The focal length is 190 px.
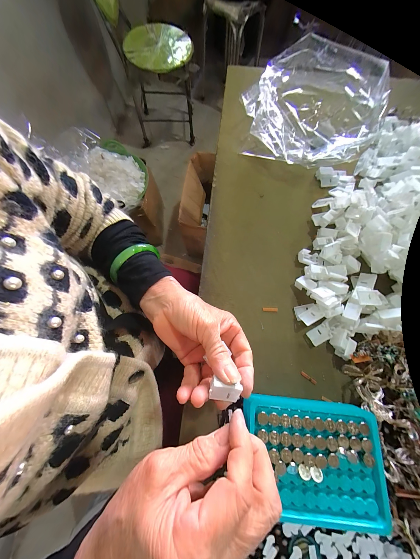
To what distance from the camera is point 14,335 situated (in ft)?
0.374

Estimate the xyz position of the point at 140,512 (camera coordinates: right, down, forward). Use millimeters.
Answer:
(-42, 140, 112)

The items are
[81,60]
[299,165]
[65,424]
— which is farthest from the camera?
[81,60]

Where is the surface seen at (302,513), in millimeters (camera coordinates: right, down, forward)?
(87, 220, 174)

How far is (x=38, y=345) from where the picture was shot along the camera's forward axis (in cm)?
12.1

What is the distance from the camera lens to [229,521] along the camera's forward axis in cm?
10.0

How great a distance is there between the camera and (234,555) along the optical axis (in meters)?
0.104

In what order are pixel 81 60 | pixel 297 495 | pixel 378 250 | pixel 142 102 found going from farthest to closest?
pixel 142 102 → pixel 81 60 → pixel 378 250 → pixel 297 495

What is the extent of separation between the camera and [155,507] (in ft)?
0.369

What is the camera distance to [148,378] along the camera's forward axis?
0.263 m

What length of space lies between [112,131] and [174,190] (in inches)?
21.67

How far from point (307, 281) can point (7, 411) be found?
303 millimetres

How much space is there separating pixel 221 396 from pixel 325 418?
4.81 inches

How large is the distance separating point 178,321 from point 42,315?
0.104 metres

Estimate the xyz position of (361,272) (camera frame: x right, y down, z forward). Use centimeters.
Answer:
(22.4, -1.0, 27.6)

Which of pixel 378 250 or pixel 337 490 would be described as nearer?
pixel 337 490

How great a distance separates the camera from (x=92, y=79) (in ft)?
3.392

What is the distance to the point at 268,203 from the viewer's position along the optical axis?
324 millimetres

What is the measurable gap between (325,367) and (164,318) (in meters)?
0.221

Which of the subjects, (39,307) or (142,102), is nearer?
(39,307)

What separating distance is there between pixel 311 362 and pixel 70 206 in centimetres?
36.1

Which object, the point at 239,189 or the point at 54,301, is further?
the point at 239,189

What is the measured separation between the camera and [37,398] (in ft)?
0.335
